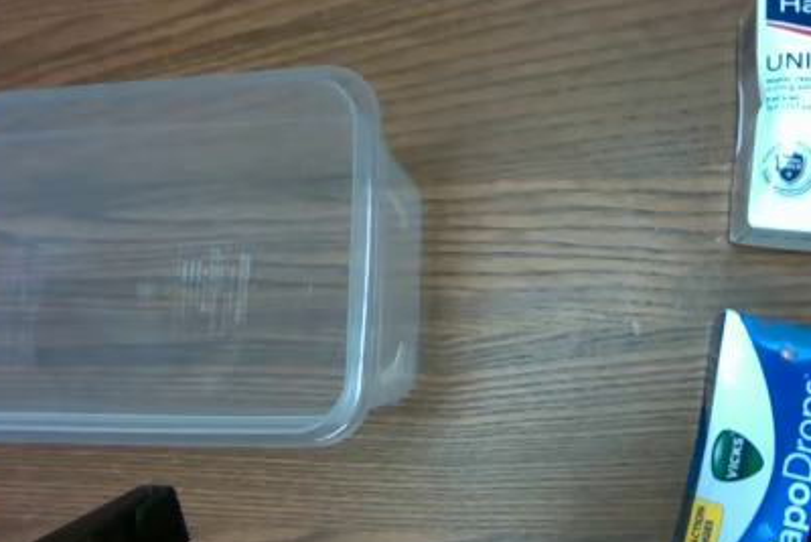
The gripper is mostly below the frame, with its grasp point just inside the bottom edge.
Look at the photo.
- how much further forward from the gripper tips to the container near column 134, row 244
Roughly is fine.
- 255mm
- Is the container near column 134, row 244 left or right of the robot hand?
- left
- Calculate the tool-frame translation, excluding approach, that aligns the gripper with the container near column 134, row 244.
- 191mm left and 57mm down
